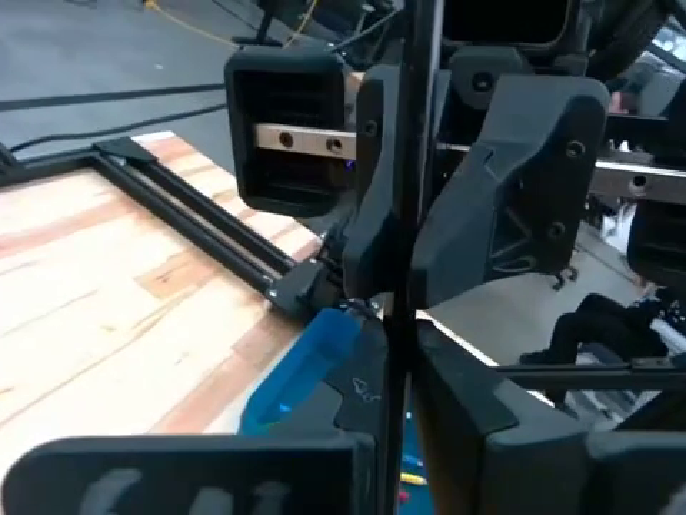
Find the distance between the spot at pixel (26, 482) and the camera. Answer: about 1.5in
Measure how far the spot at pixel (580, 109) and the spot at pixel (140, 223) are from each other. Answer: about 22.1in
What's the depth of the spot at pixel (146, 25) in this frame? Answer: about 147.9in
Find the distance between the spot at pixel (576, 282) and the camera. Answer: about 138.2in
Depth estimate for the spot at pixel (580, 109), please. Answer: about 4.9in
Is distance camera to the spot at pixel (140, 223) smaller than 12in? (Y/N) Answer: N
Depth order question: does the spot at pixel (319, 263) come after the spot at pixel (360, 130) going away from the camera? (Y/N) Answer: Y
